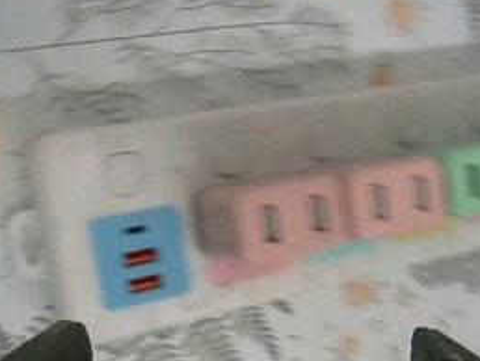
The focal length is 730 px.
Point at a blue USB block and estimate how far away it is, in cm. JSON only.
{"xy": [140, 255], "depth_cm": 27.0}
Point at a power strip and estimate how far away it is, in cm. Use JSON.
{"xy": [127, 216], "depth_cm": 26.7}
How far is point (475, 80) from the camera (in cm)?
32.6
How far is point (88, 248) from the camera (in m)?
0.262
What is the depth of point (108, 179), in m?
0.264
